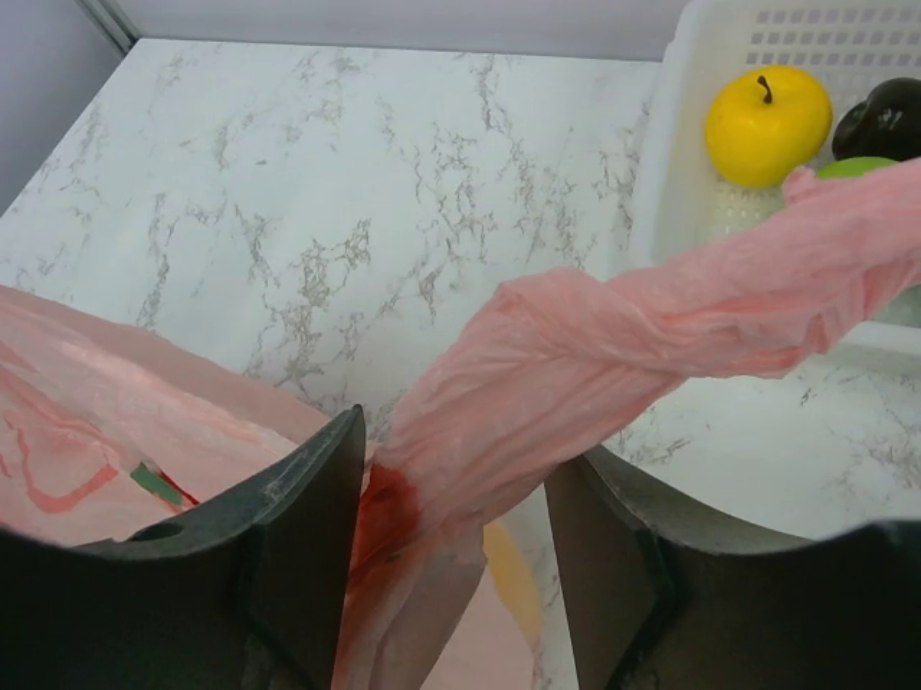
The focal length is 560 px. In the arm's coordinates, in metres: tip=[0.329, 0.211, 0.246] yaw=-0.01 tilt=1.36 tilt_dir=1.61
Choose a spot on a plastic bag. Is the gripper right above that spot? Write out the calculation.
Plastic bag: pixel (567, 352)
Going straight down, the gripper lands at: (450, 424)
Error right in the image ≈ 0.031 m
Error up in the image ≈ -0.001 m
Image right, in the arm's axes = (cos(yaw), sin(yaw)) = (cos(-0.01), sin(-0.01)) = (1.000, -0.010)
Image up, in the arm's axes = (-sin(yaw), cos(yaw)) = (0.010, 1.000)
Move = error right × image right + error up × image up = 0.031 × (1.000, -0.010) + (-0.001) × (0.010, 1.000) = (0.031, -0.001) m
New position = tip + move = (0.329, 0.211) + (0.031, -0.001) = (0.360, 0.210) m
Distance to move = √(0.031² + (-0.001)²) = 0.031 m
Lined up (within 0.02 m)? 0.031 ≥ 0.02, so no
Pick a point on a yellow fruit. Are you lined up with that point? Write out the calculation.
Yellow fruit: pixel (769, 121)
Going straight down, the gripper lands at: (450, 424)
Error right in the image ≈ 0.181 m
Error up in the image ≈ 0.254 m
Image right, in the arm's axes = (cos(yaw), sin(yaw)) = (cos(-0.01), sin(-0.01)) = (1.000, -0.010)
Image up, in the arm's axes = (-sin(yaw), cos(yaw)) = (0.010, 1.000)
Move = error right × image right + error up × image up = 0.181 × (1.000, -0.010) + 0.254 × (0.010, 1.000) = (0.184, 0.252) m
New position = tip + move = (0.329, 0.211) + (0.184, 0.252) = (0.513, 0.463) m
Distance to move = √(0.184² + 0.252²) = 0.312 m
Lined up (within 0.02 m)? 0.312 ≥ 0.02, so no
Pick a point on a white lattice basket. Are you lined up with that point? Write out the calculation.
White lattice basket: pixel (858, 43)
Going straight down, the gripper lands at: (450, 424)
Error right in the image ≈ 0.251 m
Error up in the image ≈ 0.310 m
Image right, in the arm's axes = (cos(yaw), sin(yaw)) = (cos(-0.01), sin(-0.01)) = (1.000, -0.010)
Image up, in the arm's axes = (-sin(yaw), cos(yaw)) = (0.010, 1.000)
Move = error right × image right + error up × image up = 0.251 × (1.000, -0.010) + 0.310 × (0.010, 1.000) = (0.254, 0.307) m
New position = tip + move = (0.329, 0.211) + (0.254, 0.307) = (0.583, 0.518) m
Distance to move = √(0.254² + 0.307²) = 0.398 m
Lined up (within 0.02 m)? 0.398 ≥ 0.02, so no
